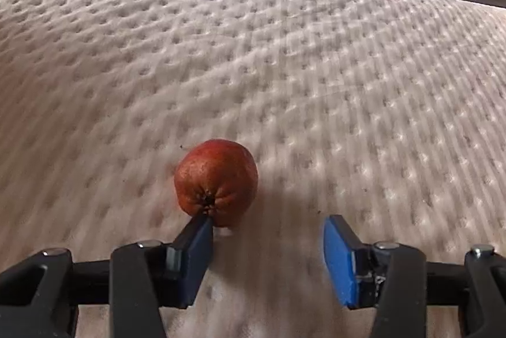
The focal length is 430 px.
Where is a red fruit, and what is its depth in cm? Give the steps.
Location: (216, 181)
Edge pixels: (179, 163), (255, 198)
Apparent span = √((255 − 179)² + (198 − 163)²) = 84 px
Real span ≈ 3.1 cm
Depth = focal length × real span ÷ apparent span = 430 × 3.1 ÷ 84 = 15.9 cm
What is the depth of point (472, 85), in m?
0.288
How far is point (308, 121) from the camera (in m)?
0.235
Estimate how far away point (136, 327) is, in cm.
6.6
